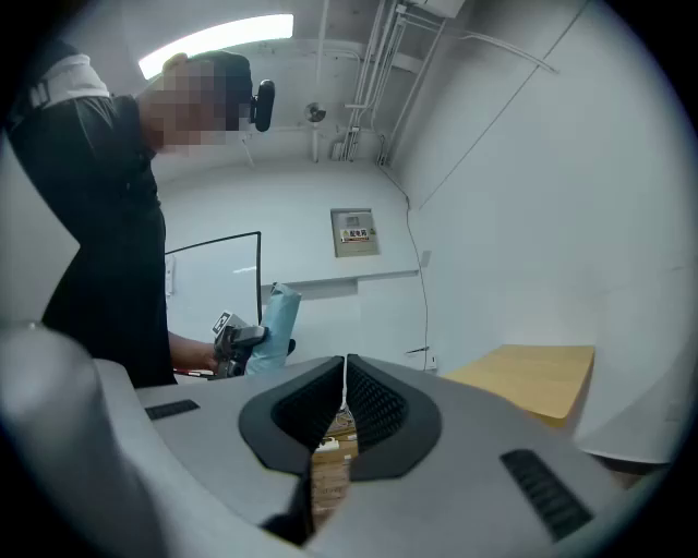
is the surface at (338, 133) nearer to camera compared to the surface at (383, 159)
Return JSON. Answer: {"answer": true}
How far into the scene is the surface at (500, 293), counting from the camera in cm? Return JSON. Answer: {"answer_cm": 87}
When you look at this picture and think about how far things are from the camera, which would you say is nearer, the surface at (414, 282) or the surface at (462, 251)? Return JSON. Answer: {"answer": "surface at (462, 251)"}
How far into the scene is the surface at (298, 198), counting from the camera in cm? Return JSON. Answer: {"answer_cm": 166}
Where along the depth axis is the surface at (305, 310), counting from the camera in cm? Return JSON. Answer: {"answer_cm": 149}
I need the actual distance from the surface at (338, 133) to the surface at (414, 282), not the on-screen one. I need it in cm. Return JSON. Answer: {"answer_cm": 188}
